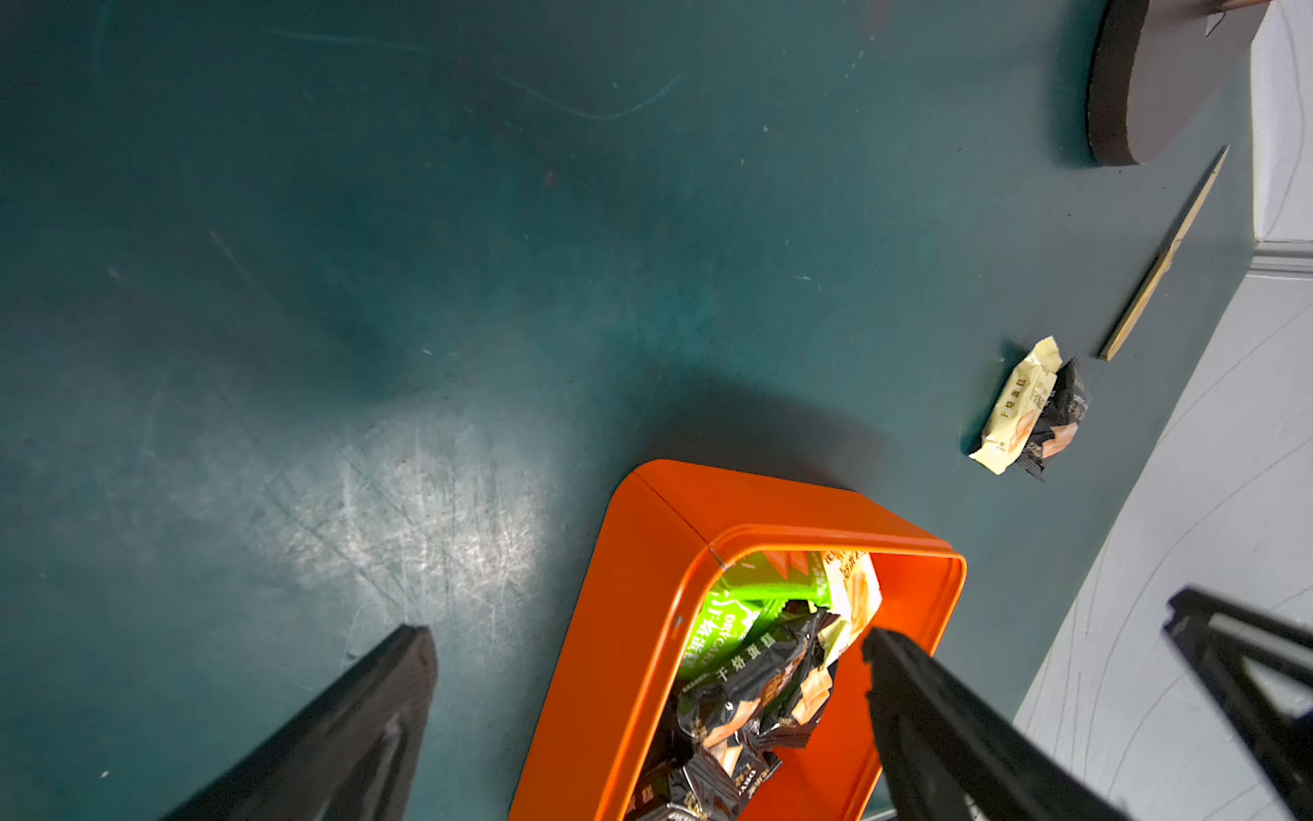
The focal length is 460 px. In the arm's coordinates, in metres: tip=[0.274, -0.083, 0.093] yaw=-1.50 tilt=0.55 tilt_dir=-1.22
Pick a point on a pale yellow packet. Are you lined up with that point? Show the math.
Pale yellow packet: pixel (1028, 388)
Where the gripper would land: (534, 485)
Offset right in the picture ~ 0.328 m
Offset up in the picture ~ -0.015 m, ignoring height (the point only appears above the landing spot because of the viewpoint)
Picture right, in the arm's axes = (cos(yaw), sin(yaw)) = (cos(-1.50), sin(-1.50)) = (0.071, -0.997)
Picture up, in the arm's axes = (-sin(yaw), cos(yaw)) = (0.997, 0.071)
Move = offset right * picture right + offset up * picture up = 0.328 * (0.071, -0.997) + (-0.015) * (0.997, 0.071) = (0.008, -0.328) m
New position = tip + move = (0.274, -0.083) + (0.008, -0.328) = (0.282, -0.411) m
Distance to move = sqrt(0.008**2 + (-0.328)**2) = 0.328 m
Lined up (within 0.02 m)? 0.328 >= 0.02, so no
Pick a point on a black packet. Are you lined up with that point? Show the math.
Black packet: pixel (1060, 420)
Where the gripper would land: (534, 485)
Offset right in the picture ~ 0.384 m
Offset up in the picture ~ -0.046 m, ignoring height (the point only appears above the landing spot because of the viewpoint)
Picture right, in the arm's axes = (cos(yaw), sin(yaw)) = (cos(-1.50), sin(-1.50)) = (0.071, -0.997)
Picture up, in the arm's axes = (-sin(yaw), cos(yaw)) = (0.997, 0.071)
Move = offset right * picture right + offset up * picture up = 0.384 * (0.071, -0.997) + (-0.046) * (0.997, 0.071) = (-0.019, -0.386) m
New position = tip + move = (0.274, -0.083) + (-0.019, -0.386) = (0.255, -0.469) m
Distance to move = sqrt((-0.019)**2 + (-0.386)**2) = 0.386 m
Lined up (within 0.02 m)? 0.386 >= 0.02, so no
